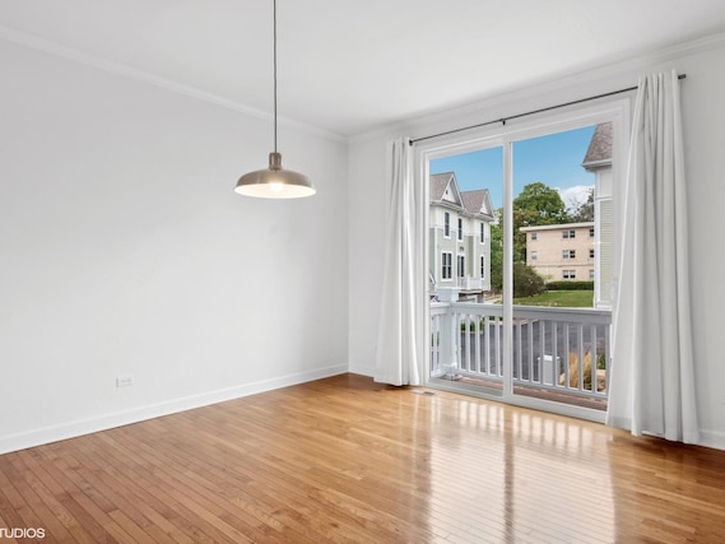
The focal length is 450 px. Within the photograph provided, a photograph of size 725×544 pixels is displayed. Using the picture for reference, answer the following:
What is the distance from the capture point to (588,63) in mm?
3737

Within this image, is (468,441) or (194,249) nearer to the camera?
(468,441)

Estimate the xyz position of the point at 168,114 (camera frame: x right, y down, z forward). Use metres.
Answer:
(-1.76, -1.44, 4.05)

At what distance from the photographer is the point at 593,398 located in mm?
4436

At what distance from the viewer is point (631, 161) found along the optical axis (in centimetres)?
359

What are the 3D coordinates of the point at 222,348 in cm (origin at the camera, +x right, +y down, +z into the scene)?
(-140, 76, 446)

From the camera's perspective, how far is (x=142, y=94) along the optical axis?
12.7 feet

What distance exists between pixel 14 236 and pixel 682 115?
5.00m

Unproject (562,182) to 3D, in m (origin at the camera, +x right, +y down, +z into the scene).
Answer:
(1.84, -0.82, 4.22)

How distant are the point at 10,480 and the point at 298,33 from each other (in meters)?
3.47

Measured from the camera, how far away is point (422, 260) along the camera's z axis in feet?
16.8

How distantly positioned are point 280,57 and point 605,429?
12.9ft

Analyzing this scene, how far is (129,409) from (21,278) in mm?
1353

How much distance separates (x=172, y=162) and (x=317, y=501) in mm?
3148

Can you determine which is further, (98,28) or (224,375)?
(224,375)

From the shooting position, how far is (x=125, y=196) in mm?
3754

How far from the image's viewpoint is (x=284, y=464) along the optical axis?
117 inches

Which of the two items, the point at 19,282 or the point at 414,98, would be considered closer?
the point at 19,282

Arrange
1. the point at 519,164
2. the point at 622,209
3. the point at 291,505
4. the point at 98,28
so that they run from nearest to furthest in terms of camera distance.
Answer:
the point at 291,505 < the point at 98,28 < the point at 622,209 < the point at 519,164

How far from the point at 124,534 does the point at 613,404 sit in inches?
138

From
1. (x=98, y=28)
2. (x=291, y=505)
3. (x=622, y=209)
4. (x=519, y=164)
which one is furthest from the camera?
(x=519, y=164)

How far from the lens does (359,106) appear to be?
4654 millimetres

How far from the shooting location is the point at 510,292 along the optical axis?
442 centimetres
